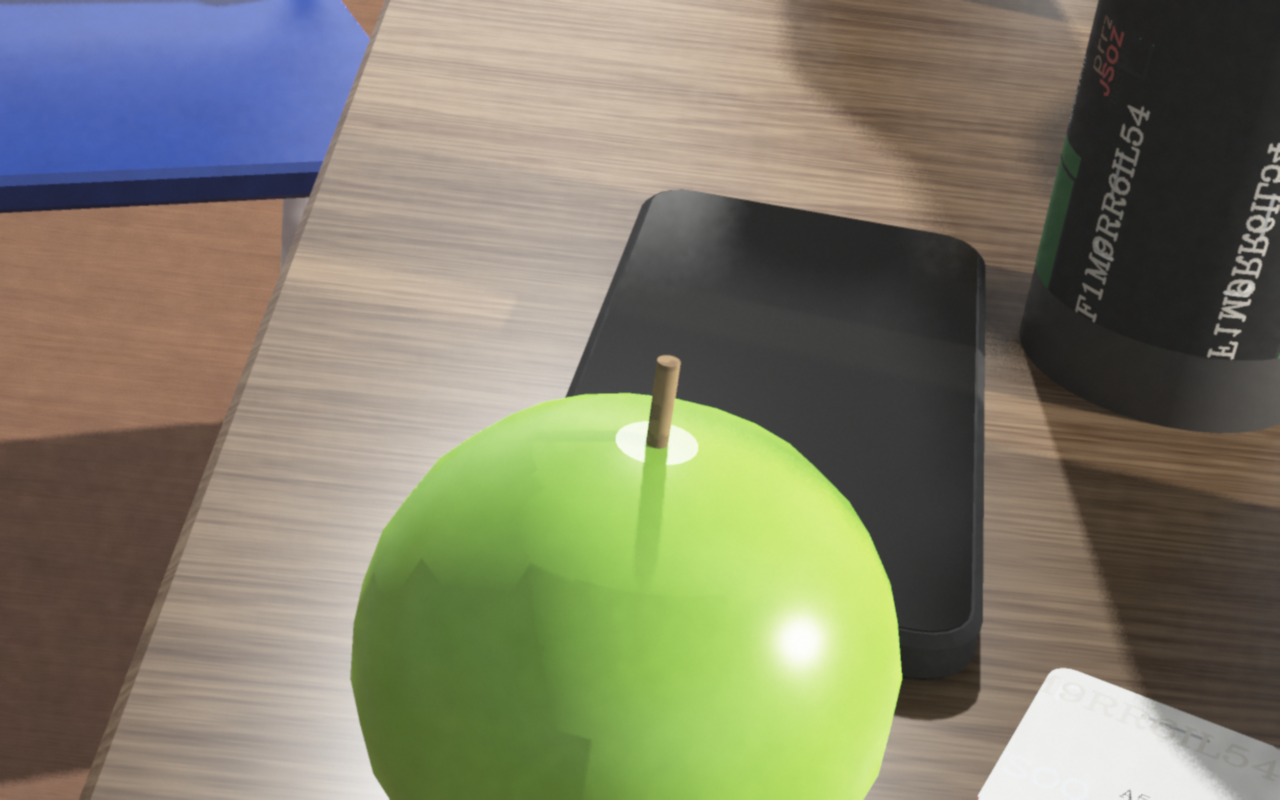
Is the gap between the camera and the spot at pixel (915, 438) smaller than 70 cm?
Yes.
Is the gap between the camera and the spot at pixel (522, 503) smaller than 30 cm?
Yes.
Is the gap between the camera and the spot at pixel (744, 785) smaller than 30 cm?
Yes.
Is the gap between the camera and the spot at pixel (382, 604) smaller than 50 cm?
Yes.
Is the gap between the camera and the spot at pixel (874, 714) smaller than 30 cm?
Yes.
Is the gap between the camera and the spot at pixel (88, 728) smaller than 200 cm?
Yes.
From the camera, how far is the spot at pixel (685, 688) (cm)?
19.9 cm.
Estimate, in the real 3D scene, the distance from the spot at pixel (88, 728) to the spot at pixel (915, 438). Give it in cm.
140.4 cm.
